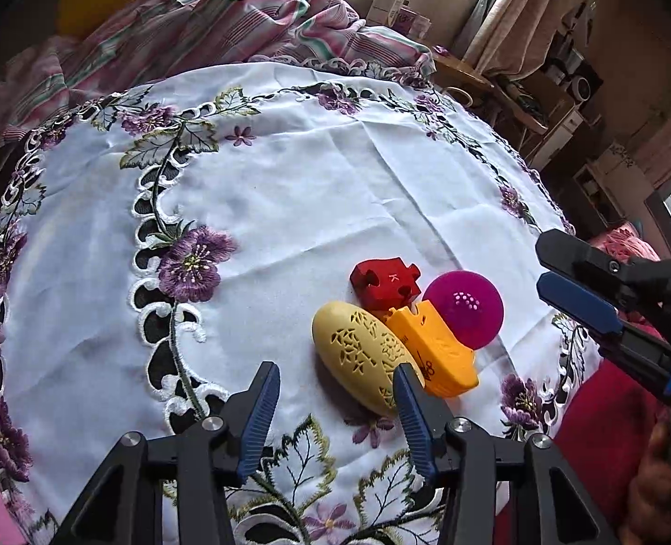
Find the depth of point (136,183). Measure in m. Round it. 0.19
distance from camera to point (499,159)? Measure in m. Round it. 0.42
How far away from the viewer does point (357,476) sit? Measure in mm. 127
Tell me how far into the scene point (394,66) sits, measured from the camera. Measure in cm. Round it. 43
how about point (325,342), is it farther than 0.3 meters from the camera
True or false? false
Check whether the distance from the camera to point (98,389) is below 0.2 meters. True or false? true
